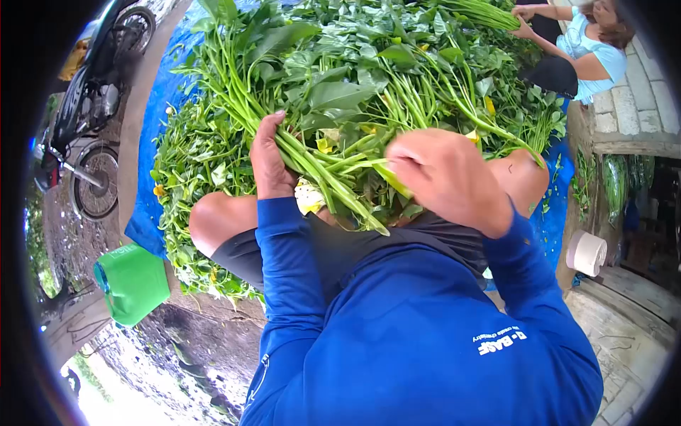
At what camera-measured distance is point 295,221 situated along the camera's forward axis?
338mm

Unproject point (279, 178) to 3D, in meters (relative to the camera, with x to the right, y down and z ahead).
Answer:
(-0.124, -0.062, 0.315)

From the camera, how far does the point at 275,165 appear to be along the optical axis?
301 mm

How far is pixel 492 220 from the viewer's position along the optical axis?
0.198m

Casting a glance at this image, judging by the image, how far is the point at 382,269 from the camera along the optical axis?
325mm

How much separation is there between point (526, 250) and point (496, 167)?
0.810 ft

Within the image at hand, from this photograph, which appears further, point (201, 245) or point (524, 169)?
point (524, 169)

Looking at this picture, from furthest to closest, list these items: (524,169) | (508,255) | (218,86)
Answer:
(524,169) → (218,86) → (508,255)

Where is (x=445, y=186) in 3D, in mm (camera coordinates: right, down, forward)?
(80, -32, 195)

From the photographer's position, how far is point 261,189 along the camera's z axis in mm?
305

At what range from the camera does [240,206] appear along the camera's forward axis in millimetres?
315

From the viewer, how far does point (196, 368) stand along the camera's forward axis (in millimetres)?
1102

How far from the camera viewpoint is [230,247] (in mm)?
324

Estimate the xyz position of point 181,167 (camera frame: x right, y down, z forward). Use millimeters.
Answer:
(-556, -162, 495)

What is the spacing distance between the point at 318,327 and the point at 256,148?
301mm

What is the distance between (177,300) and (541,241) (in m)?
1.885

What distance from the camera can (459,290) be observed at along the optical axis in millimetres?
269

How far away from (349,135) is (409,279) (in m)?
0.353

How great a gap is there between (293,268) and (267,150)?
0.603 ft

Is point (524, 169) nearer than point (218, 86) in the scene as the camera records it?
No

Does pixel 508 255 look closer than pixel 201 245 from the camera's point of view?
Yes

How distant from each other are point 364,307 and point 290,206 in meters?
0.194

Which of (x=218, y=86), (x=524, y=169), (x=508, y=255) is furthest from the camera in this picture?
(x=524, y=169)
